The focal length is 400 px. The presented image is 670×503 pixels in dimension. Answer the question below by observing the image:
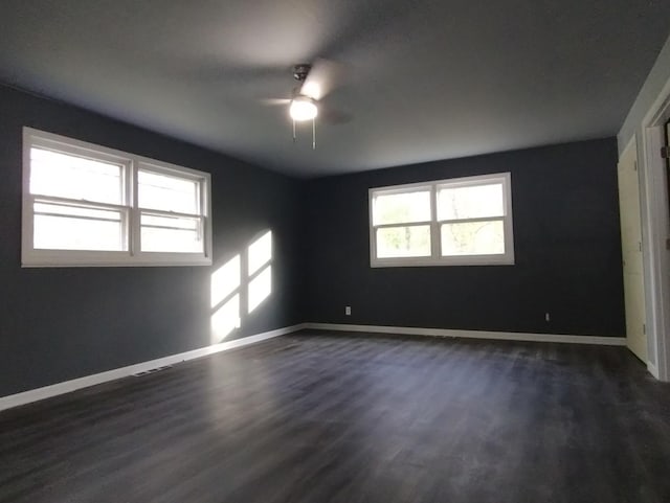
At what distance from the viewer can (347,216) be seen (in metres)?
6.70

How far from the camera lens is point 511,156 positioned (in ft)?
18.1

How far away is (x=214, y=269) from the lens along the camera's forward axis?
5141 mm

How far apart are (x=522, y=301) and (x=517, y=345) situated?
2.21 ft

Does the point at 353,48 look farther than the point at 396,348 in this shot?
No

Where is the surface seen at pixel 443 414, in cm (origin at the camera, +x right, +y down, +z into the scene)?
(74, 111, 273)

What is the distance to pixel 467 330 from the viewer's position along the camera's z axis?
570cm

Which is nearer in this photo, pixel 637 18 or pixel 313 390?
pixel 637 18

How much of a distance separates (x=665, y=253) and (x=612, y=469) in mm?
2200

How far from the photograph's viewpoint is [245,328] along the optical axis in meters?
5.56

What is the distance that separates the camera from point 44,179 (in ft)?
11.5

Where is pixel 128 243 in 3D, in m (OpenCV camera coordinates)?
(-2.13, -0.09, 4.12)

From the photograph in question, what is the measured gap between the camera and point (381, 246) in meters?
6.44

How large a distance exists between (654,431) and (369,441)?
66.7 inches

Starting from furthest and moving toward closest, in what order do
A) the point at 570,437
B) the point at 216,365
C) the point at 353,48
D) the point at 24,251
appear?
the point at 216,365 > the point at 24,251 > the point at 353,48 > the point at 570,437

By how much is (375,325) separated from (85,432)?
4.41 m

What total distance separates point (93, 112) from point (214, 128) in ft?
3.66

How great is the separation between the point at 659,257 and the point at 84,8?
177 inches

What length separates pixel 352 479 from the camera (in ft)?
6.25

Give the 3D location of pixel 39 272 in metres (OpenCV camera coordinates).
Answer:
(-2.50, 0.18, 3.39)

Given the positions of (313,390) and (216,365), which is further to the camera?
(216,365)

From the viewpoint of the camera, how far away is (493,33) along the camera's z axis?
2.62 metres

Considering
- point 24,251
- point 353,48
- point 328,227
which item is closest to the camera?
point 353,48
